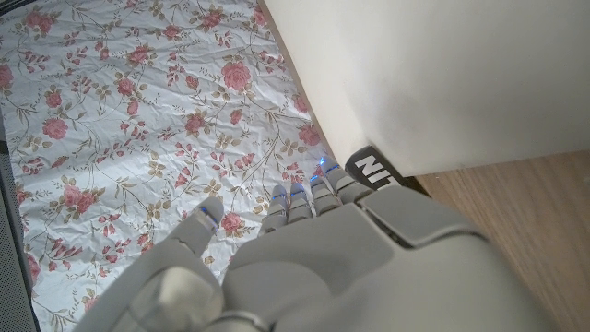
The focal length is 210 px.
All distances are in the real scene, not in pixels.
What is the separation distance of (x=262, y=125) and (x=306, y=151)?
0.463ft

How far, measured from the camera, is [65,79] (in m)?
0.625

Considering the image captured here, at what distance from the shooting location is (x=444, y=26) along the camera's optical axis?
0.393 feet

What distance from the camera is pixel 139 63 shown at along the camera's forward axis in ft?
2.049

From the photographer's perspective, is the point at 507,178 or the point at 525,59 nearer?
the point at 525,59

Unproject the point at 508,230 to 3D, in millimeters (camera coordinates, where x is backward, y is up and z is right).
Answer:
(-140, -37, 148)

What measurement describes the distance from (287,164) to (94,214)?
526mm

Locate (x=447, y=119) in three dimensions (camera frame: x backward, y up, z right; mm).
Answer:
(-143, 33, 109)

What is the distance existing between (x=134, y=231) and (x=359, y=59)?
626 mm

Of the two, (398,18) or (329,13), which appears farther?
(329,13)

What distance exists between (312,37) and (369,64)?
141mm

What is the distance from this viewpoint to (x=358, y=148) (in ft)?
0.998

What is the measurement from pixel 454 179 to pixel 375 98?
3.89 inches

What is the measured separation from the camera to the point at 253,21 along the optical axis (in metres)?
0.633

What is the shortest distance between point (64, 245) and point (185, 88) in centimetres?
48.6

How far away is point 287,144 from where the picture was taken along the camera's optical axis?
0.565 metres

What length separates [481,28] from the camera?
0.339ft

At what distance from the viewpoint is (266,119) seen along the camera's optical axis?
58.6 cm

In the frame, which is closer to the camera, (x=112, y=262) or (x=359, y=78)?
(x=359, y=78)

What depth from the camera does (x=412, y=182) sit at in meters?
0.215

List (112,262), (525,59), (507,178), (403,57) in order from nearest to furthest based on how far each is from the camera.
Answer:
(525,59), (507,178), (403,57), (112,262)

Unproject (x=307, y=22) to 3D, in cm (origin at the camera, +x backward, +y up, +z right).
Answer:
(-29.8, 19.6, 2.4)

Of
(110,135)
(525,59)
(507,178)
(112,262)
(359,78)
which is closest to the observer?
(525,59)
